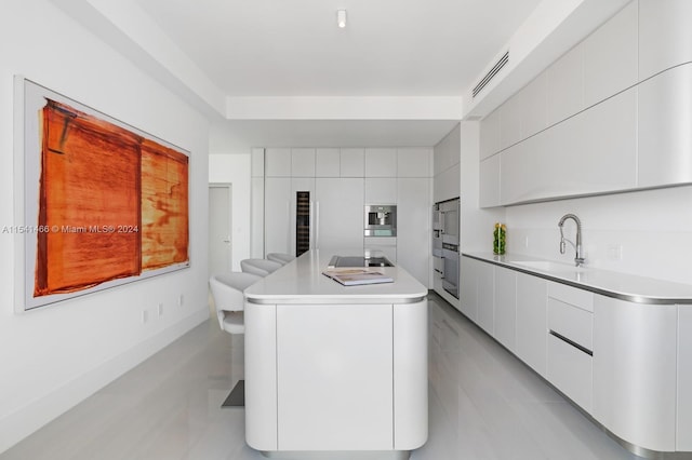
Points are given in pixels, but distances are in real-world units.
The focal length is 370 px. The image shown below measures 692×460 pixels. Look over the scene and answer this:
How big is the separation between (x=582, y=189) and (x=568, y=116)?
576mm

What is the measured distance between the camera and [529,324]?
2.78 meters

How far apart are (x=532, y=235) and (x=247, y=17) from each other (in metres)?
3.32

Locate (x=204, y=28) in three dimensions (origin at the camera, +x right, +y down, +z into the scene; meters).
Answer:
(-1.13, -1.62, 2.98)

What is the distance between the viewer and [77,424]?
212 centimetres

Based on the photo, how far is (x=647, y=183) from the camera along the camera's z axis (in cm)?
204

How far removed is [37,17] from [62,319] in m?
1.74

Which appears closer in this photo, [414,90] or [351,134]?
[414,90]

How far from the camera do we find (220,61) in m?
3.58

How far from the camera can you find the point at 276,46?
329cm

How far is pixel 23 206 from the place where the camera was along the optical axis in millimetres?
1967

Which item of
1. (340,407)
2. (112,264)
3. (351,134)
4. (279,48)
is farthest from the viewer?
(351,134)

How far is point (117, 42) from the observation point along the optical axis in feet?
8.69

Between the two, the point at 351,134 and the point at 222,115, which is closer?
the point at 222,115

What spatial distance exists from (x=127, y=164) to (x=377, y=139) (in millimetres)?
3601

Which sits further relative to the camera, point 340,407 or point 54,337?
point 54,337

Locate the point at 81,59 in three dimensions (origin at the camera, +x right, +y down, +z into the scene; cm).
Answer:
(-173, -112, 244)

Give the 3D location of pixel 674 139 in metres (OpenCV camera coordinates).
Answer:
(1.65, -0.46, 1.88)

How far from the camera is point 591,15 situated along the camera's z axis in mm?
2316

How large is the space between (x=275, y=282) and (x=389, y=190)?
439cm

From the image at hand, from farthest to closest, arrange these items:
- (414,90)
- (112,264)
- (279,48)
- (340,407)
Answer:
(414,90), (279,48), (112,264), (340,407)

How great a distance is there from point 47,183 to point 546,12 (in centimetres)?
337

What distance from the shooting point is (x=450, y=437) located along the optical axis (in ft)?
6.54
